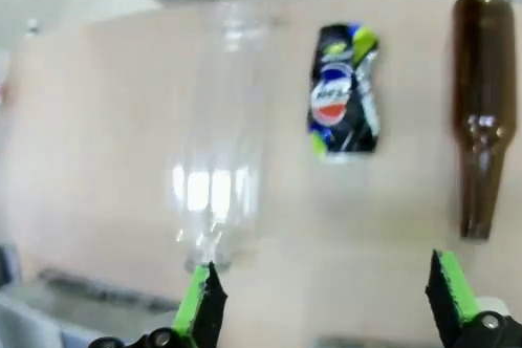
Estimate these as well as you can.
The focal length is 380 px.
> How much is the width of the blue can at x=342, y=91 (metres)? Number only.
0.050
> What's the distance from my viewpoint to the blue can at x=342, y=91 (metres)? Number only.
0.283
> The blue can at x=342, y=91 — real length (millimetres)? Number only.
106
